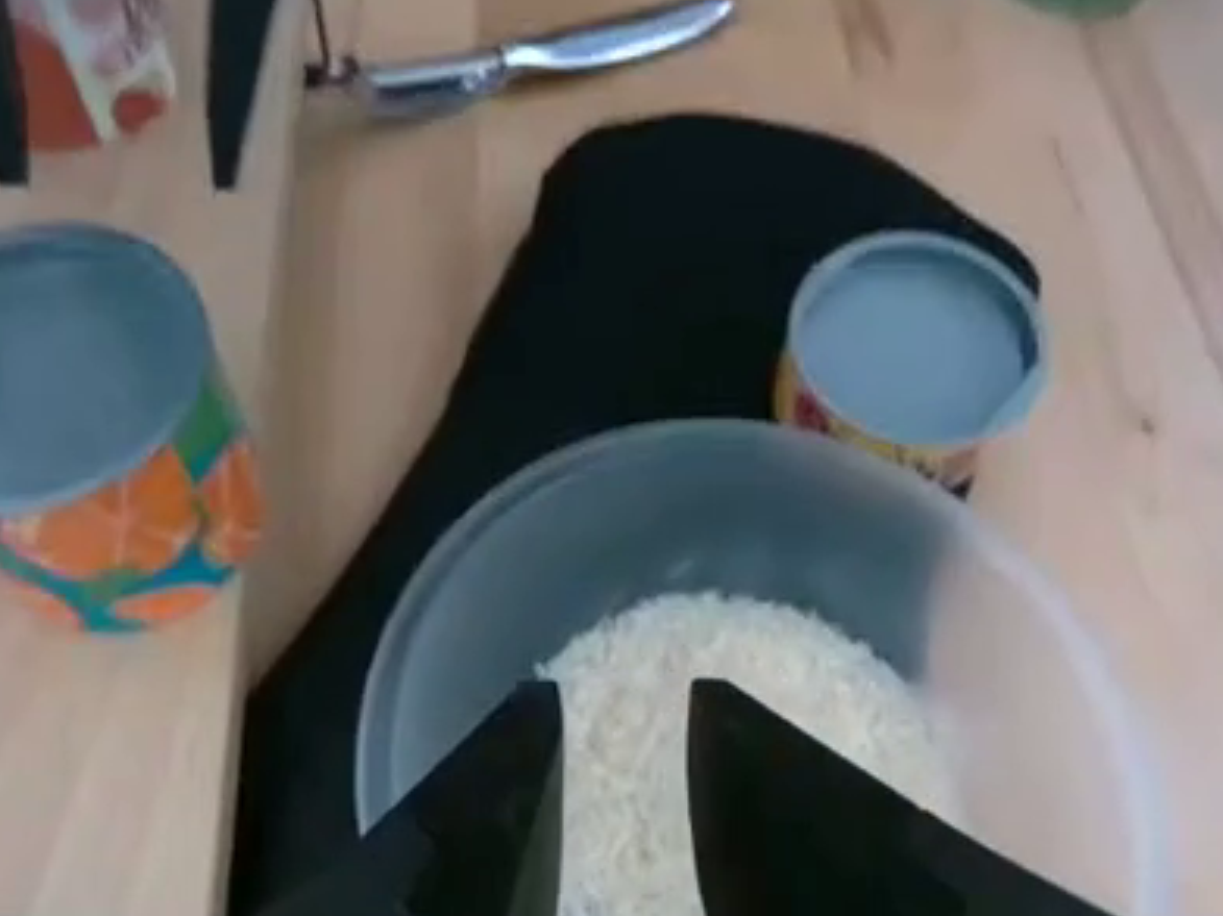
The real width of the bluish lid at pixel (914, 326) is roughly 6.4 centimetres.
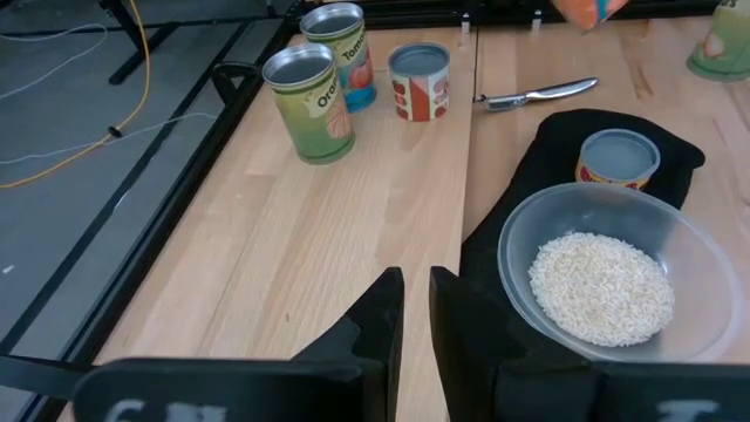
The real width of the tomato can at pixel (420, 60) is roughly 5.9 centimetres.
